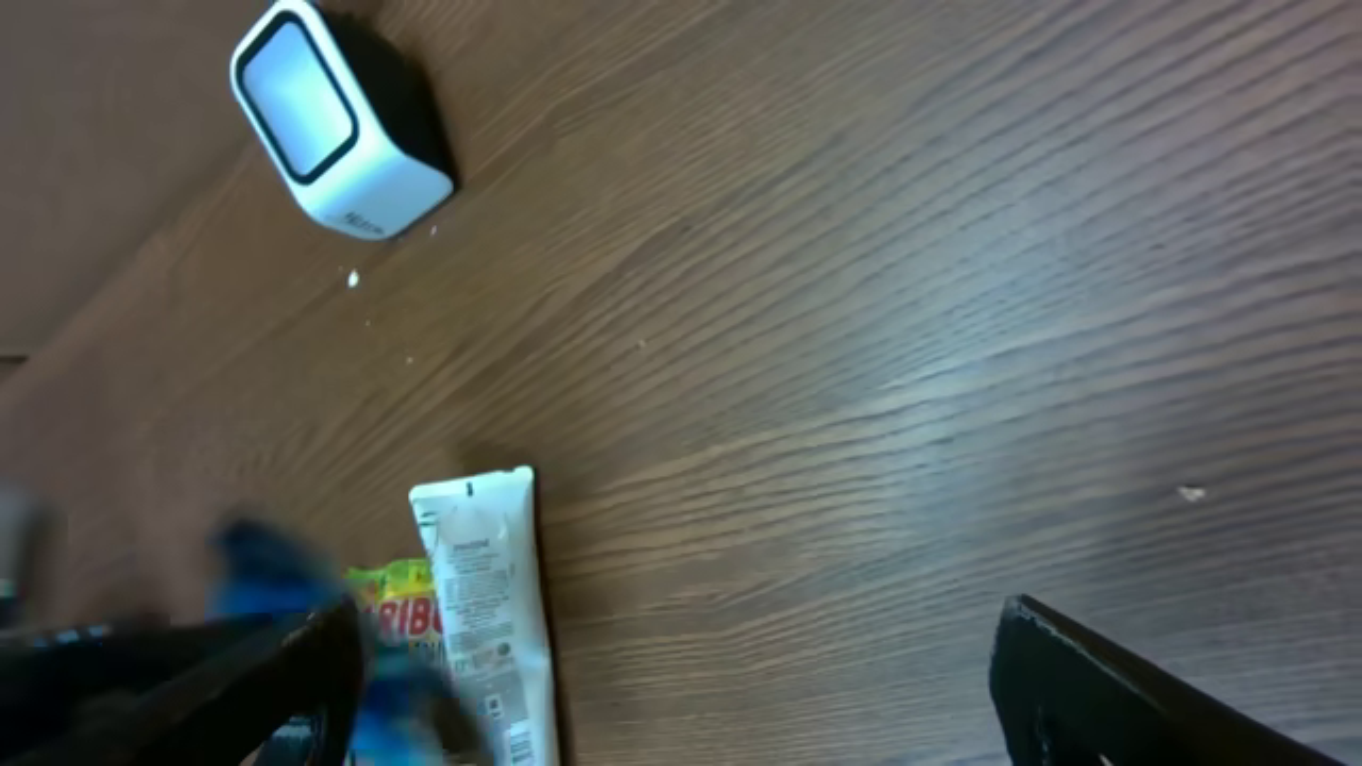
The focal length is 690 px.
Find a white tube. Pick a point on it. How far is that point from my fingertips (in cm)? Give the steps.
Where the fingertips would meet: pixel (673, 633), depth ~ 9.5 cm
White tube: pixel (475, 511), depth ~ 41.1 cm
Forward = object depth - fingertip depth = 41.1 - 9.5 = 31.6 cm
Right of the fingertips ~ -11.8 cm
Down from the fingertips ~ 4.4 cm
Distance = sqrt(forward**2 + right**2 + down**2) = sqrt(31.6**2 + (-11.8)**2 + 4.4**2) = 34.0 cm
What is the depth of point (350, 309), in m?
0.513
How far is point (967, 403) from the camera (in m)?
0.302
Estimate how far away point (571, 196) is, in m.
0.408
